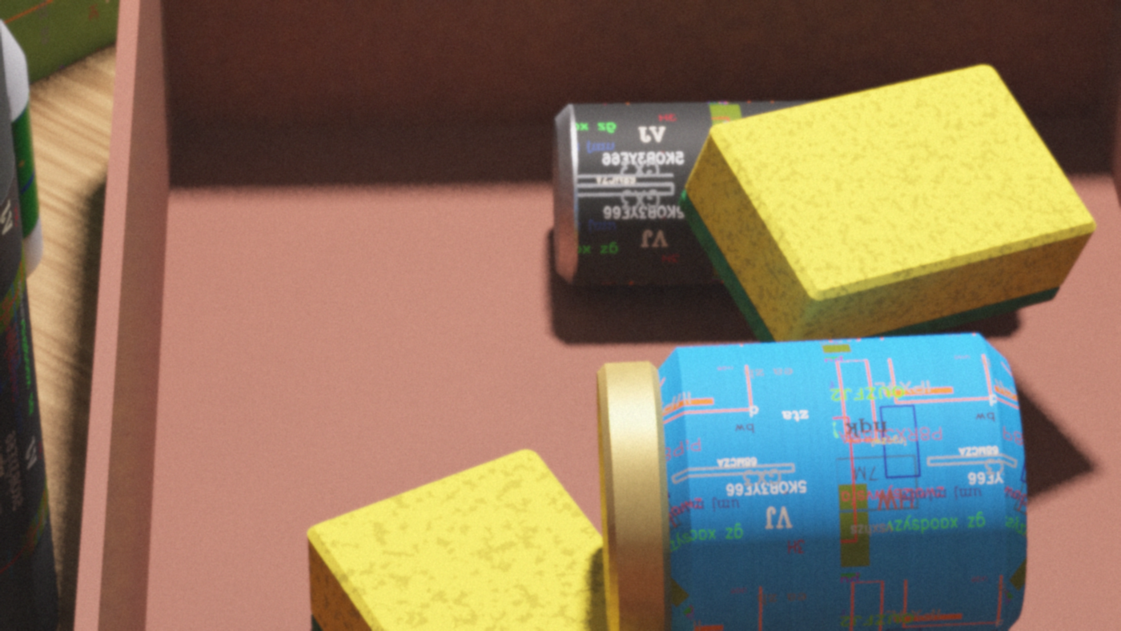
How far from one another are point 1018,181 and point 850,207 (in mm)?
54

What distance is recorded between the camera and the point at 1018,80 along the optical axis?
115.6 centimetres

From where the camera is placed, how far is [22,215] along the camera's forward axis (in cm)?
109.0

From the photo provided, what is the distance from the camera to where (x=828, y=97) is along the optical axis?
3.797ft

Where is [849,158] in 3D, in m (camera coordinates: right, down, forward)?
(0.079, -0.043, 1.012)

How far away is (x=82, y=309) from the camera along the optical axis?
43.13 inches

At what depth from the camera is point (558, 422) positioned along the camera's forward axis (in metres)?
1.059

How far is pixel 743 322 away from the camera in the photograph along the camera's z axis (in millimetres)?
1092

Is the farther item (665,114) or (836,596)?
(665,114)

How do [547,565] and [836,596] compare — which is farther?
[547,565]

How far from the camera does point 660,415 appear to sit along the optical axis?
2.960 ft

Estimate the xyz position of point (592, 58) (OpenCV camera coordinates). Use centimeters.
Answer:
(1.0, -7.9, 114.3)

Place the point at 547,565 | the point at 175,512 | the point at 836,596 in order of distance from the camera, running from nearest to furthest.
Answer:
the point at 836,596, the point at 547,565, the point at 175,512

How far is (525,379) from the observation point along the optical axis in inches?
42.20

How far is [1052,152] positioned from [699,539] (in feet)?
1.014

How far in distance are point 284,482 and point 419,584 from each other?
0.094m

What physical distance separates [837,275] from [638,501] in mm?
121

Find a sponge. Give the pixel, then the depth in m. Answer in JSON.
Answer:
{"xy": [885, 211], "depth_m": 1.003}
